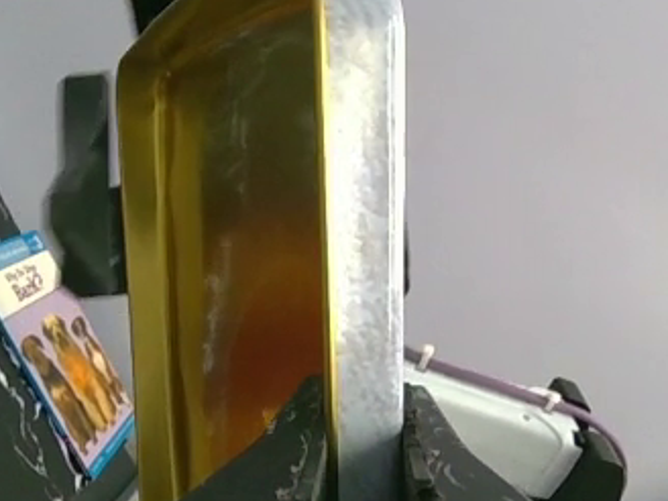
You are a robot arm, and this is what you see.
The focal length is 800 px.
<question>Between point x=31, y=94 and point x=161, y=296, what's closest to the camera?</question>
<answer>Point x=161, y=296, I think.</answer>
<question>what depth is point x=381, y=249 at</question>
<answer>Somewhere near 114 millimeters.</answer>
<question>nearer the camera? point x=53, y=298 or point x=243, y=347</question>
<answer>Point x=243, y=347 is the nearer one.</answer>
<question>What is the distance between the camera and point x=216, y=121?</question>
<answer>About 198 millimeters from the camera.</answer>
